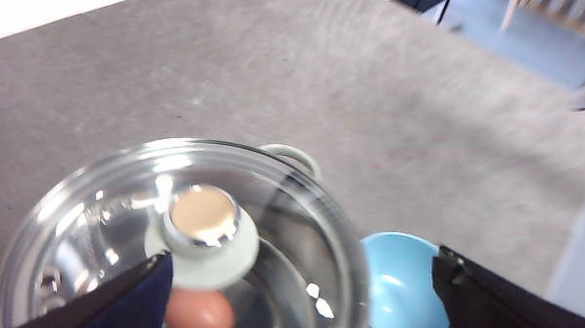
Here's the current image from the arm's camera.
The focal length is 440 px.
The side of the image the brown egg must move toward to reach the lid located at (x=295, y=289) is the right.
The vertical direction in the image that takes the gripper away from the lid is up.
